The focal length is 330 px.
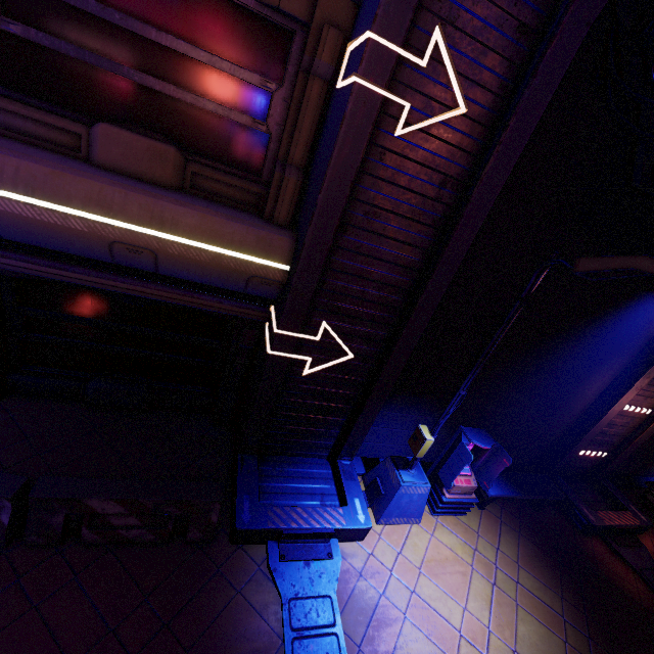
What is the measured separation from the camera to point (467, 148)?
4.56 meters

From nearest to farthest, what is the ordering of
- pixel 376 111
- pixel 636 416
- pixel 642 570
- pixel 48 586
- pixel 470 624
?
pixel 376 111
pixel 48 586
pixel 470 624
pixel 642 570
pixel 636 416

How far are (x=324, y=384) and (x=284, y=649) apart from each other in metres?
3.79

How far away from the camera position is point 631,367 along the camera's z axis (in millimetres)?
8008

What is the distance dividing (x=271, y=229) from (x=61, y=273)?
10.3 ft

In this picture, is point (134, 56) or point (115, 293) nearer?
point (134, 56)

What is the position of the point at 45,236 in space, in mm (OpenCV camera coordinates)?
(-3706, -1191, 4305)

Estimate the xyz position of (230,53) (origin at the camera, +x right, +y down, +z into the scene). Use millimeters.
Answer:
(-1369, -3876, 4637)

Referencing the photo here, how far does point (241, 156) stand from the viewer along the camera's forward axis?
17.4 ft

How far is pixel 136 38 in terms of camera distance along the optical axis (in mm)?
4375

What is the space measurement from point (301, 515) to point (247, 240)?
4.76 meters

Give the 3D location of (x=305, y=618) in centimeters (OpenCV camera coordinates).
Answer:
(-32, 430, 482)

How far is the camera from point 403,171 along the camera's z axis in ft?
14.9

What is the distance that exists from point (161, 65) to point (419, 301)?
16.7 ft

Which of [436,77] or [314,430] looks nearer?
[436,77]

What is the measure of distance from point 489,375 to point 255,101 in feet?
22.8

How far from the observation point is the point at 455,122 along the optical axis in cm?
436

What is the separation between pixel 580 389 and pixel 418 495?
5181 mm

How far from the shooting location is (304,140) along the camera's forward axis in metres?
4.96

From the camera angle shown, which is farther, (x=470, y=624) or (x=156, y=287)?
(x=470, y=624)

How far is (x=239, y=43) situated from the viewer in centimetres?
460

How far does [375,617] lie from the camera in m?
5.20

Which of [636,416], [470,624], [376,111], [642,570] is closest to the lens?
[376,111]
